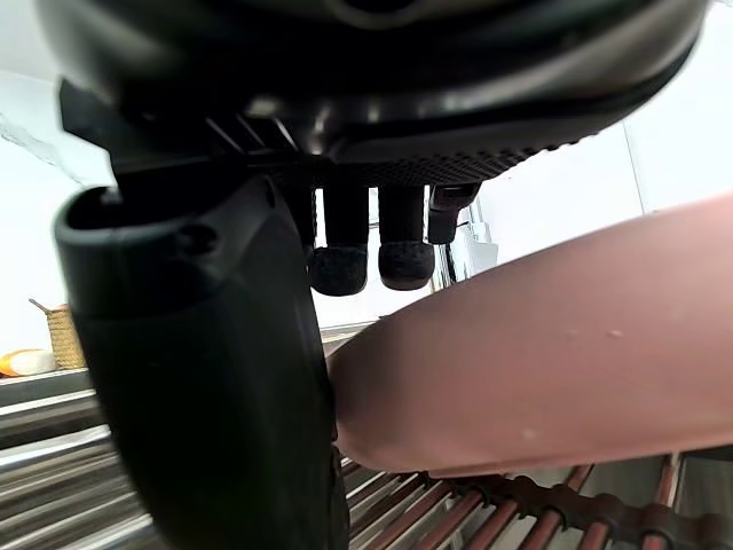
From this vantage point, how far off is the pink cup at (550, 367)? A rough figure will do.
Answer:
0.07 m
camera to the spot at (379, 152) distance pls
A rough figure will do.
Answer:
0.07 m
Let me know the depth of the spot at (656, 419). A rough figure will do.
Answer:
0.07 m
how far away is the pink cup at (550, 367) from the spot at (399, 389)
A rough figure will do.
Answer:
0.03 m
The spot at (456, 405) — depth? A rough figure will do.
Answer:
0.08 m
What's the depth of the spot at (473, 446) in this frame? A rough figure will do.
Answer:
0.08 m
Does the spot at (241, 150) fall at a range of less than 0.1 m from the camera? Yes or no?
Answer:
Yes
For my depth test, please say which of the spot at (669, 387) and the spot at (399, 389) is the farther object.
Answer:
The spot at (399, 389)
